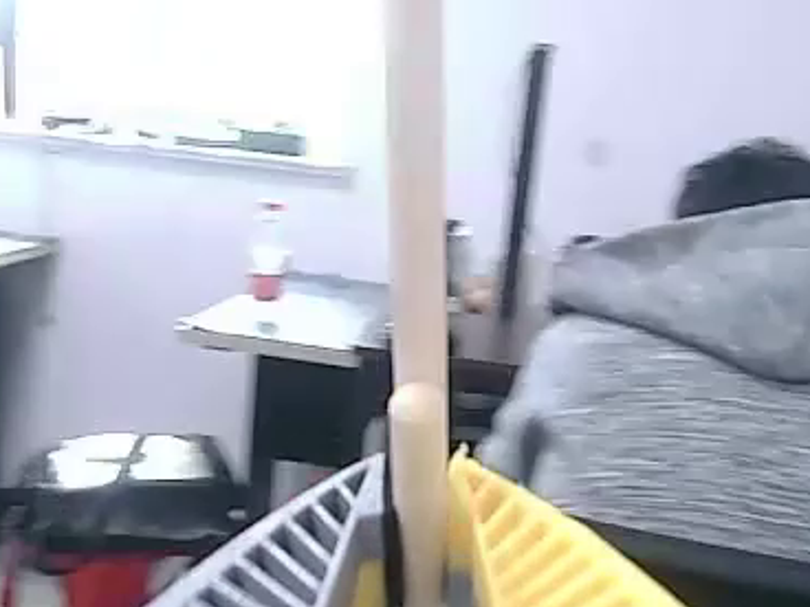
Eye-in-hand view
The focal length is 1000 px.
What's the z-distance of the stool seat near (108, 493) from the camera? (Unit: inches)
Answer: I'd estimate 59.1in.
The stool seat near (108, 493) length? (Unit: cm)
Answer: close to 32.4cm
